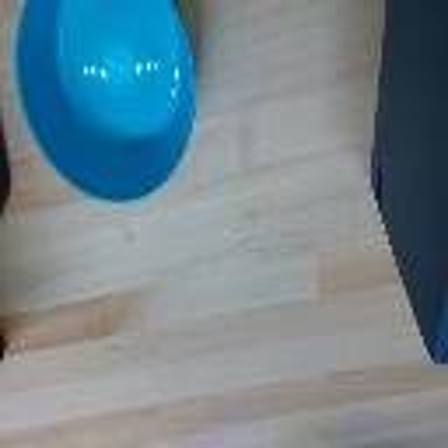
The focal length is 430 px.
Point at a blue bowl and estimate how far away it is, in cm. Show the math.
Location: (106, 89)
Endpoints: (22, 101), (194, 101)
Apparent size = 194 - 22 = 172 px
Actual size: about 12.0 cm
Distance from the camera = focal length * actual size / apparent size = 430 * 12.0 / 172 = 30.0 cm
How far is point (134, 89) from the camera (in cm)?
32.9
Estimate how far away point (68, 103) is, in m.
0.327
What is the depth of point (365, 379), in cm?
43.5
